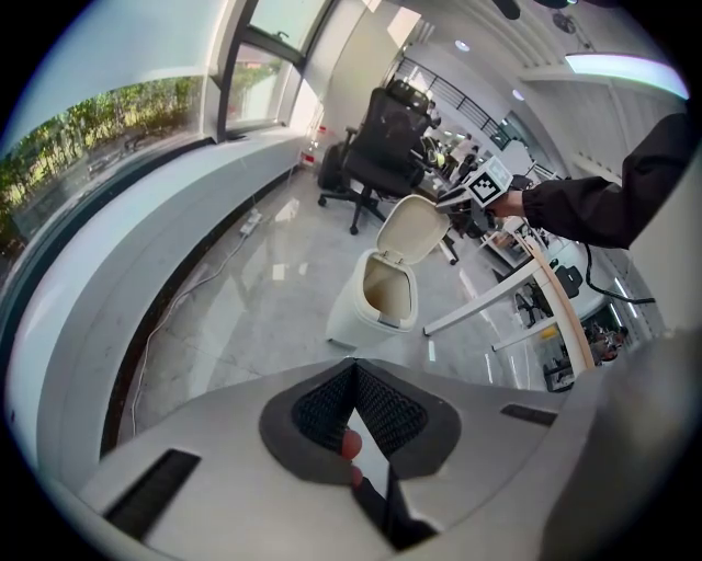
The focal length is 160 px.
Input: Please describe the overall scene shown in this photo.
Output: The photo is a wide, fisheye view of a bright indoor workspace with a shiny grey floor and large windows along the left side. Furniture stands around the room, and a person's dark-sleeved arm reaches in from the right holding a device. Part of a gripper fills the bottom of the view.
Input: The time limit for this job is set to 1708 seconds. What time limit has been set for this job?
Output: 1708 seconds
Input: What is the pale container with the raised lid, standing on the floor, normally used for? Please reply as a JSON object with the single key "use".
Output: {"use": "holding rubbish until it is emptied"}
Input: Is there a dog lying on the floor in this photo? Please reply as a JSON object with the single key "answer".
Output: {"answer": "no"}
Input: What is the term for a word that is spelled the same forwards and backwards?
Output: Such a word is called a palindrome.
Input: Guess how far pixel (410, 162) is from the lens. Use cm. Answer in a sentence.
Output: Relative to the camera, pixel (410, 162) sits at a depth of 111 centimetres.
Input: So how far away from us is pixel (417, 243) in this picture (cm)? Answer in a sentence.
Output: Seen from the camera, pixel (417, 243) lies at a depth of 54 centimetres.
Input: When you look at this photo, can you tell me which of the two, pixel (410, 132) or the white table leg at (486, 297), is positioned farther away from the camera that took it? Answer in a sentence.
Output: In this photo, of pixel (410, 132) and the white table leg at (486, 297), the more distant one is pixel (410, 132).
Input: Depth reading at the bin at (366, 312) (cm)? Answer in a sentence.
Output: The bin at (366, 312) appears at a camera distance of 43 centimetres.
